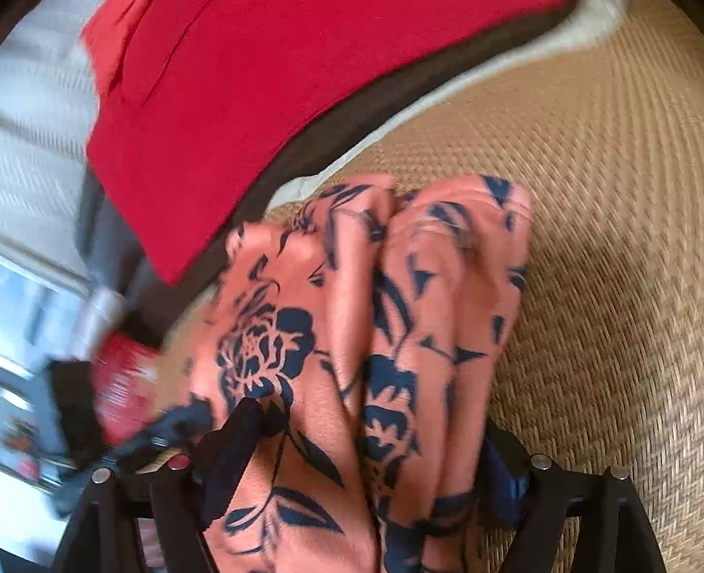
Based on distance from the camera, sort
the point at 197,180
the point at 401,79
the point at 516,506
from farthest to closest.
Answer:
the point at 197,180 > the point at 401,79 > the point at 516,506

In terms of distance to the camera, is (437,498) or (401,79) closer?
(437,498)

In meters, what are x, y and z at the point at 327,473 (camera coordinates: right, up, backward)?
(-0.008, -0.057, -0.079)

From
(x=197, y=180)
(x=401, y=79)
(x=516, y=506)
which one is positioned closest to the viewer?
(x=516, y=506)

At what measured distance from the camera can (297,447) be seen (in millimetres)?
86

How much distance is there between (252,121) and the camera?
353 millimetres

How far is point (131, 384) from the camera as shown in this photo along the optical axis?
61.6cm

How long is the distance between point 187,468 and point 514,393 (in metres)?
0.128

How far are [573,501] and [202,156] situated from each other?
529mm

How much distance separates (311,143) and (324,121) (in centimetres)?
3.3

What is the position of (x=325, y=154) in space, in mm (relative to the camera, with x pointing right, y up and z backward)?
(-33, 166, -350)

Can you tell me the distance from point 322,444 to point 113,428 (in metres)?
0.809

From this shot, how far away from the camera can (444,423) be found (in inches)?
2.96

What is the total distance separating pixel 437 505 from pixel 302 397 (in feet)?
0.183

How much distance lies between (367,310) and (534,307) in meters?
0.084

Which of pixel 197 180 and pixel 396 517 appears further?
pixel 197 180

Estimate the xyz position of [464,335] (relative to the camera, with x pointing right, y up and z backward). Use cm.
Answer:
(3.5, -1.5, -8.7)

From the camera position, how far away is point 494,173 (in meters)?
0.170

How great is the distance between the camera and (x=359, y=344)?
9.2 centimetres

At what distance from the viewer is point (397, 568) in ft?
0.199

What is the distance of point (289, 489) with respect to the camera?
80 millimetres

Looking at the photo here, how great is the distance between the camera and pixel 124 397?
588 mm

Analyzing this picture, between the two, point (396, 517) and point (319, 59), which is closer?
point (396, 517)
